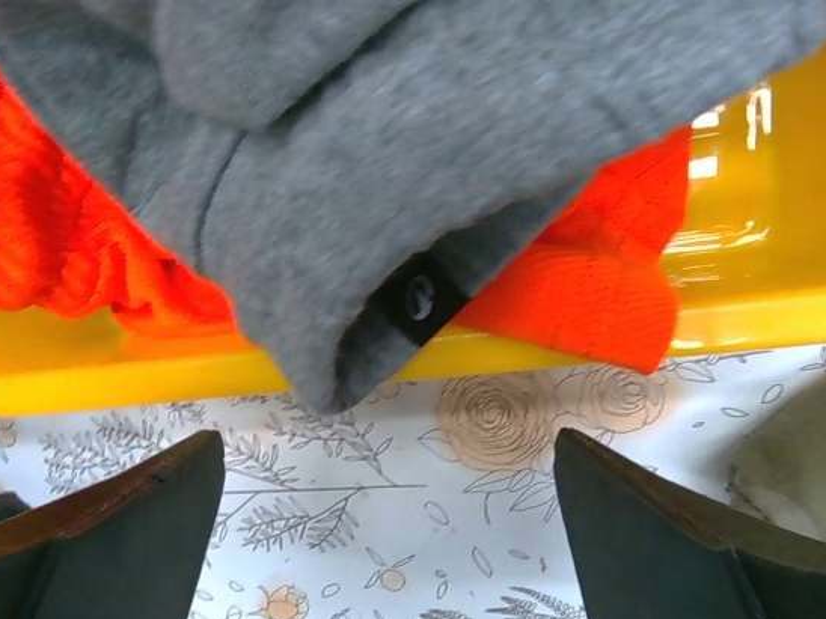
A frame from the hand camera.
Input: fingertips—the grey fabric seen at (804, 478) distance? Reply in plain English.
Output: 109 mm in a straight line.
